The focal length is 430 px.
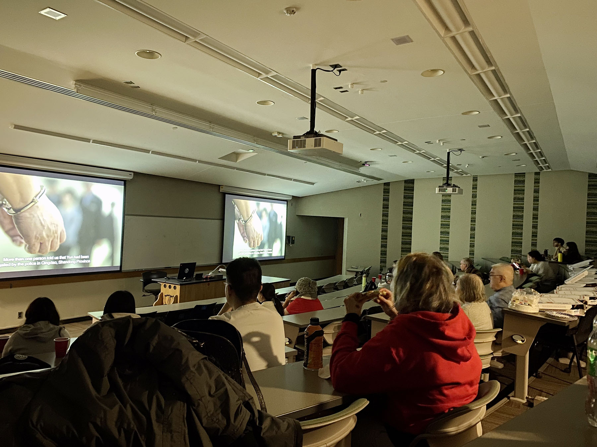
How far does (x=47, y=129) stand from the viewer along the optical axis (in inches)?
251

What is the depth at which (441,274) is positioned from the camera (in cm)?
208

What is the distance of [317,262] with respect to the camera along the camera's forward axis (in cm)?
1553

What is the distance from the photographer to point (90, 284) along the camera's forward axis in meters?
8.61

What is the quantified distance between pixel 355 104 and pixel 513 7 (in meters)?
2.71

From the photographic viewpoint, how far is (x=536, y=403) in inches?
173

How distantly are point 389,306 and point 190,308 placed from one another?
135 inches

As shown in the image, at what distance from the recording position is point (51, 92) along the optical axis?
17.1ft

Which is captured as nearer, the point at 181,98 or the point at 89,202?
the point at 181,98

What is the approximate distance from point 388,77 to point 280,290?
13.6ft

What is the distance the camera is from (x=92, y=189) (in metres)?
8.48

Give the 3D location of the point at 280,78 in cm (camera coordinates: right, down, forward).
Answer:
(-20, -162, 480)

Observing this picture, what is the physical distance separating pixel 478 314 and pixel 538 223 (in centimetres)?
878

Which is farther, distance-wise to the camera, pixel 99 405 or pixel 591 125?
pixel 591 125

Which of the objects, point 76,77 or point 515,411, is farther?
point 76,77

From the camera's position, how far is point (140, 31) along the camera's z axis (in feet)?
11.9

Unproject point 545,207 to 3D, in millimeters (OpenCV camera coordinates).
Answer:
(6487, -414, 11359)

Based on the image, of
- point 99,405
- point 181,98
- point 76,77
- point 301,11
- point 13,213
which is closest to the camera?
point 99,405

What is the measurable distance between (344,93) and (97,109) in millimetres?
3365

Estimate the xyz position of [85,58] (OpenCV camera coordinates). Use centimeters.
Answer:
(-212, -165, 430)

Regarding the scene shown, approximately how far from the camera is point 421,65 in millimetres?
4309

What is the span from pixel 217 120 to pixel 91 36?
3.10 meters

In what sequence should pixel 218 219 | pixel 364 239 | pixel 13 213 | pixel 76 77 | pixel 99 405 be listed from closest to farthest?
pixel 99 405, pixel 76 77, pixel 13 213, pixel 218 219, pixel 364 239
